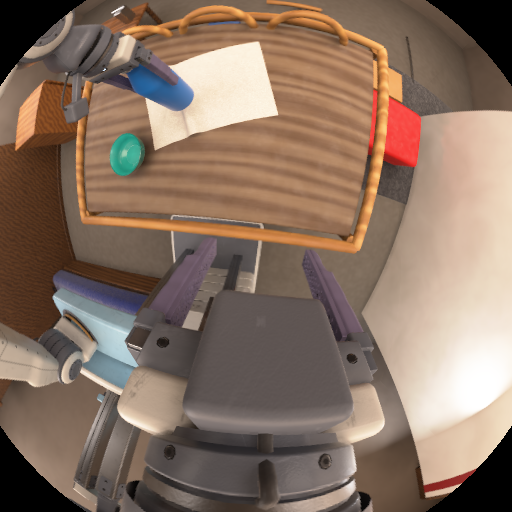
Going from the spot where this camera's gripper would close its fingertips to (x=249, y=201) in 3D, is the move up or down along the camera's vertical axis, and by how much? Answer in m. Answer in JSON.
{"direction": "up", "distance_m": 0.141}

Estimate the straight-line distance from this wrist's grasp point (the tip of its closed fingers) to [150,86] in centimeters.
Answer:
31.7

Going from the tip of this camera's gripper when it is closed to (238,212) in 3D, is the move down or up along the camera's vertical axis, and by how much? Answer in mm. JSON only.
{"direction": "up", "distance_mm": 114}

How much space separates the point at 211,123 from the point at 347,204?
428mm

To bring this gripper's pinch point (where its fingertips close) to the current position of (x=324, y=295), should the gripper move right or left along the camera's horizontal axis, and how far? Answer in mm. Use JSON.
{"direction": "right", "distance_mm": 39}

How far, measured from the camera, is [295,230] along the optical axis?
1.236 m

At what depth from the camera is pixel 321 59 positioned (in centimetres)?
27.1

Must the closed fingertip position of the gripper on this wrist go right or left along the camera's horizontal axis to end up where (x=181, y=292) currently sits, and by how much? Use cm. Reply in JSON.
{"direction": "left", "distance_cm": 4.4}

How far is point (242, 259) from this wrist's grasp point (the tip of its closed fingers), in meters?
0.913

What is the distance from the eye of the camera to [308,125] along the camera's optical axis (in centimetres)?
37.5

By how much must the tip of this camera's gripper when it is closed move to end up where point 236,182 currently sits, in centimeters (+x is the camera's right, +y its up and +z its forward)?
(-5.5, 18.7, 28.6)

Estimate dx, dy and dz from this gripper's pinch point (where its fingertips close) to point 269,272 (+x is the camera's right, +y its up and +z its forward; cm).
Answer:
(9.8, -12.9, 122.8)

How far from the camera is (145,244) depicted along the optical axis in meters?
1.327

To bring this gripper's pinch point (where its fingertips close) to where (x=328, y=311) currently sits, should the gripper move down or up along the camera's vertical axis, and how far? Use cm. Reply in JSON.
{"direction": "down", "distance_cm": 3.6}

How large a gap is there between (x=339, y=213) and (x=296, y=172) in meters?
0.168

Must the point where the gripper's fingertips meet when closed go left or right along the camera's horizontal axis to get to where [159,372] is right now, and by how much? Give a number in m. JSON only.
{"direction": "left", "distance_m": 0.033}

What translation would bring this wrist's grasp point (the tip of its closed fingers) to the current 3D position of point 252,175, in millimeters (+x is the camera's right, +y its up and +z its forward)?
(-13, 203, 276)

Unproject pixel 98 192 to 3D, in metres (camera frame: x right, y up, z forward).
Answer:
(-0.557, 0.224, 0.459)

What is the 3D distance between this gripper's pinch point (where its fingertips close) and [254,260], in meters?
0.934

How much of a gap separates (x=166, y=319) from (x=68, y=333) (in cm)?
48.7
